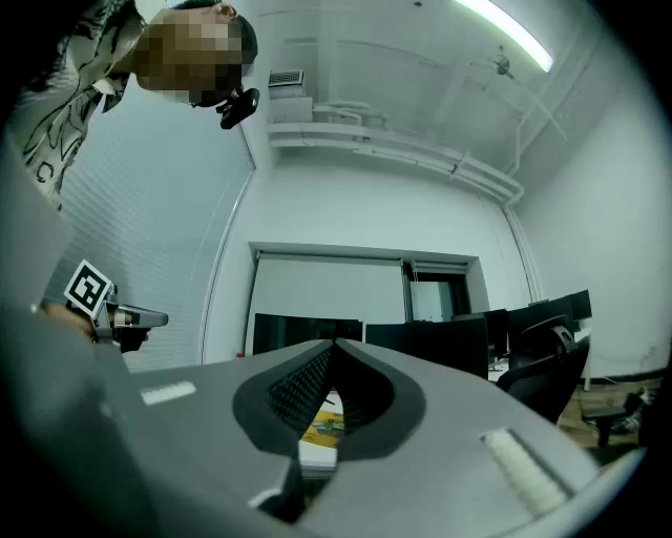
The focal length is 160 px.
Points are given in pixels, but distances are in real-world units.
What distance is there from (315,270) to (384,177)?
127.3 cm

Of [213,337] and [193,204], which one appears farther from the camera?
[213,337]

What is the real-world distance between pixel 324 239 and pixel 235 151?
92.2 cm

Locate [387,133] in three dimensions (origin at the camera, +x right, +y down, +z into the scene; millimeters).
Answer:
(483, -1215, 1186)

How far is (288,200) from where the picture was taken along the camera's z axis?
1356 mm

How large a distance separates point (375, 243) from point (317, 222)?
19.79 inches

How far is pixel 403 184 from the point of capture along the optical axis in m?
1.563

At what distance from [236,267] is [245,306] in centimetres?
34.3

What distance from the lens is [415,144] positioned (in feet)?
4.076

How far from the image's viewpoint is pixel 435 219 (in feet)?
4.634

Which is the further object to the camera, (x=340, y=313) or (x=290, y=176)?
(x=290, y=176)

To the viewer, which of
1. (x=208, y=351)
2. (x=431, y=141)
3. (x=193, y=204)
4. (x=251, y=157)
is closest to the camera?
(x=193, y=204)

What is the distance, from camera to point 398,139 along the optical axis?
121.9cm

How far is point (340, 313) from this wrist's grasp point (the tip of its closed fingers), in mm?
1118

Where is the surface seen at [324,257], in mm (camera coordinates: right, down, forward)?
(-93, -57, 1329)

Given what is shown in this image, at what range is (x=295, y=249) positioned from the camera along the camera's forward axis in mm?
1264

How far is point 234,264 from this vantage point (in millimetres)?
1015

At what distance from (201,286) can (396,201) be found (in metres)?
1.697

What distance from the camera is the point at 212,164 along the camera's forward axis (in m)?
0.674

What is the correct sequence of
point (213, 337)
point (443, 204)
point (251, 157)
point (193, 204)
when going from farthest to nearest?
point (443, 204), point (251, 157), point (213, 337), point (193, 204)

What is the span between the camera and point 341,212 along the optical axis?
133.6 centimetres

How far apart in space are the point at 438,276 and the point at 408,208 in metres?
0.868

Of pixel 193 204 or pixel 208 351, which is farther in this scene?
pixel 208 351

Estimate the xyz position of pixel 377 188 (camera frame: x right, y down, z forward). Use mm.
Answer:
(421, -774, 1492)

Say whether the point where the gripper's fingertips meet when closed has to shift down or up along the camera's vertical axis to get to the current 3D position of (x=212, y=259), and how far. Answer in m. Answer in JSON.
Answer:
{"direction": "up", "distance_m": 0.087}

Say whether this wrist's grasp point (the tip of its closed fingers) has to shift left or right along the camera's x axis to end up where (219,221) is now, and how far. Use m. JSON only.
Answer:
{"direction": "left", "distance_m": 0.715}

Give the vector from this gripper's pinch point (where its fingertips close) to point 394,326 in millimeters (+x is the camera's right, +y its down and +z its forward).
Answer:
(272, 227, 562)
